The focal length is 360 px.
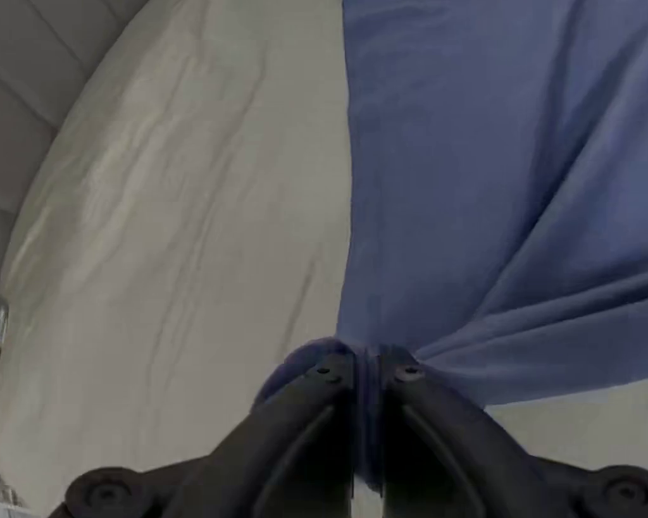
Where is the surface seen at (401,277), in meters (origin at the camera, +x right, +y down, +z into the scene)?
(0.037, 0.009, 0.170)

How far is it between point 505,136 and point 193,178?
21.8cm

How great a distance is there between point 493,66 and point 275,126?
0.156 meters

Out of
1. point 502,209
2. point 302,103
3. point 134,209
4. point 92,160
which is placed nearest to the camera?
point 502,209

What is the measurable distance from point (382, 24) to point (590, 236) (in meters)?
0.224

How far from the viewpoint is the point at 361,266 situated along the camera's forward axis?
0.593 ft

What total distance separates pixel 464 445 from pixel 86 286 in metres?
0.315

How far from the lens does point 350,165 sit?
206 millimetres

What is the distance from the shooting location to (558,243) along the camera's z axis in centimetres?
14.2

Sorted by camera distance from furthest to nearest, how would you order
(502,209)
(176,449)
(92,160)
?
(92,160)
(176,449)
(502,209)

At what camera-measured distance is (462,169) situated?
0.177 metres

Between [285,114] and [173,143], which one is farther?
[173,143]

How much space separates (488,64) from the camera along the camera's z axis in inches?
7.51

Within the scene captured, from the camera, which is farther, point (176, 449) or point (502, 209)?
point (176, 449)

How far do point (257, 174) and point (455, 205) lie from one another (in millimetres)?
131

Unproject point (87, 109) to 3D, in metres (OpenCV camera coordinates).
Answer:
(-0.367, -0.208, 0.443)

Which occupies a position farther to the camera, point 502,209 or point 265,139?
point 265,139

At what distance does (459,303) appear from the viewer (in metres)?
0.156

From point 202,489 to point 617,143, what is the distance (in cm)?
21.9

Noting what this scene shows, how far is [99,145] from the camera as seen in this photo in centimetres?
36.5

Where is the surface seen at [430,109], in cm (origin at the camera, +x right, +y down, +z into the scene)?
(6.4, -9.0, 19.9)

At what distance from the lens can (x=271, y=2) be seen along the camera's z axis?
0.334m

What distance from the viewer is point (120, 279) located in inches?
10.12
